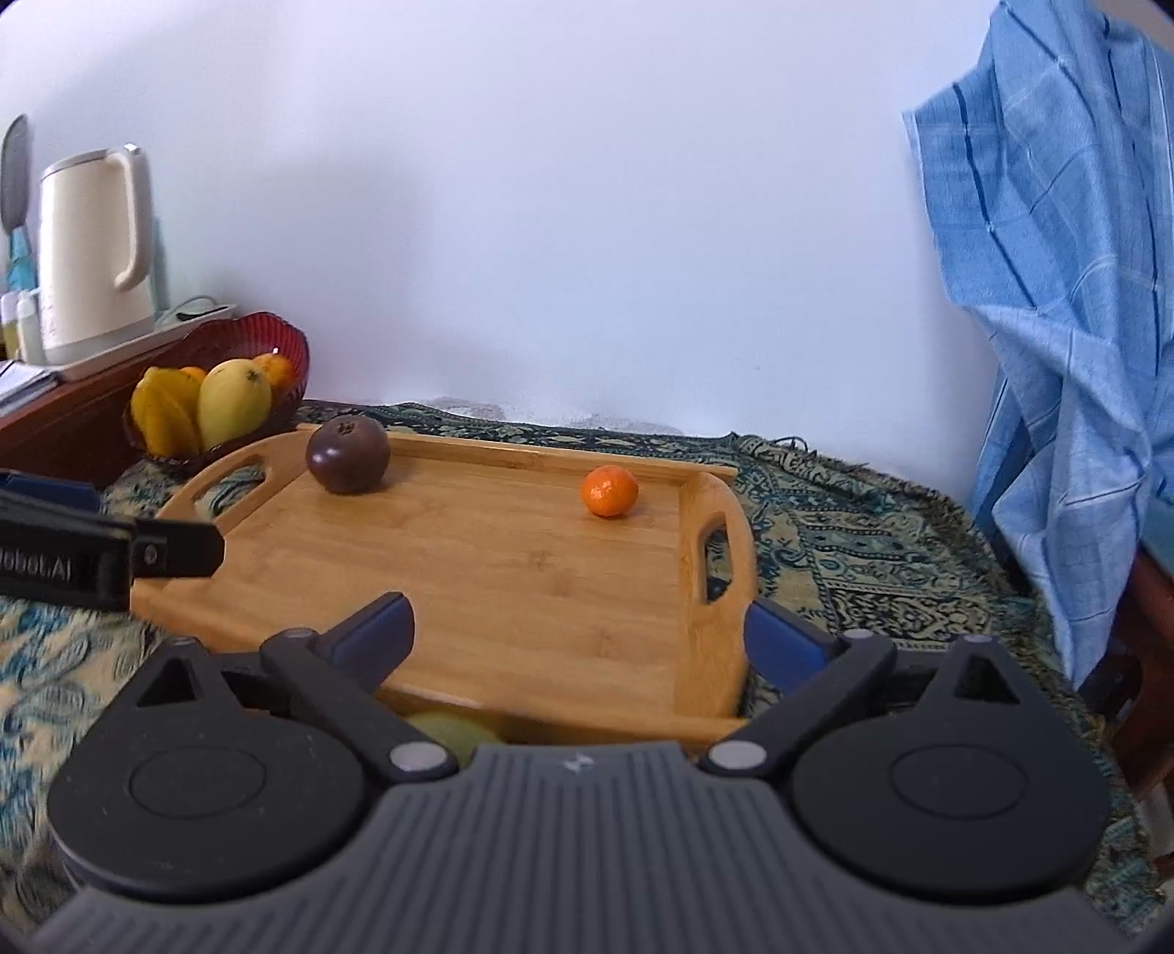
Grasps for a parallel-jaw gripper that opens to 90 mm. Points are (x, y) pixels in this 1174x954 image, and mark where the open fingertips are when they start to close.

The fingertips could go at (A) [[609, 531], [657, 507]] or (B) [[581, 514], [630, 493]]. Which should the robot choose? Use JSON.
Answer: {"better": "B", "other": "slips"}

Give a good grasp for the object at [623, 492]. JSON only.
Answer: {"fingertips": [[547, 502], [666, 513]]}

